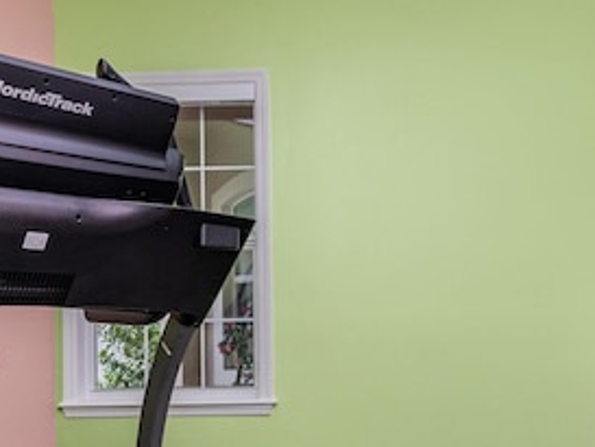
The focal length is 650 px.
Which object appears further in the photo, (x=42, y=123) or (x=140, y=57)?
(x=140, y=57)

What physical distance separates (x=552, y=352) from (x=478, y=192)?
807 mm

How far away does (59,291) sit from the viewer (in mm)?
1369

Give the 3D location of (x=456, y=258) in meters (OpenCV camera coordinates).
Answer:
(0.74, 0.17, 2.96)

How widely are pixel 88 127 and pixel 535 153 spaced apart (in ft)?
7.30

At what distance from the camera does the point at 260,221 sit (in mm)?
3069

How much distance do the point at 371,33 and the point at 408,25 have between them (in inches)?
6.9

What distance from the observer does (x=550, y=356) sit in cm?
283

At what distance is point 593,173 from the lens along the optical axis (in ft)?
9.67

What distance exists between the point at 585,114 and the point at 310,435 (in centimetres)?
194

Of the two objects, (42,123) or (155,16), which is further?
(155,16)

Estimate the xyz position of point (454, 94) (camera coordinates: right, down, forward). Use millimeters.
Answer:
(739, -581, 3076)

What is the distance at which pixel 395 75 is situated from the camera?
3.12 m

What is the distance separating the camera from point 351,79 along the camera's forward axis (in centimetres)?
313

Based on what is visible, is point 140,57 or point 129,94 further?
point 140,57

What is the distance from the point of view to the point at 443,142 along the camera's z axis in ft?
9.99

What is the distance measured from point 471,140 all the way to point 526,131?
0.25m

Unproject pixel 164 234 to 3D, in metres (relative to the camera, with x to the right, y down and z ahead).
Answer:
(-0.28, 0.03, 1.43)

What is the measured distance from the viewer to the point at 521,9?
3.09 meters

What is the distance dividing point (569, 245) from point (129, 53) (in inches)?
87.1

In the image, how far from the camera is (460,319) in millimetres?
2906
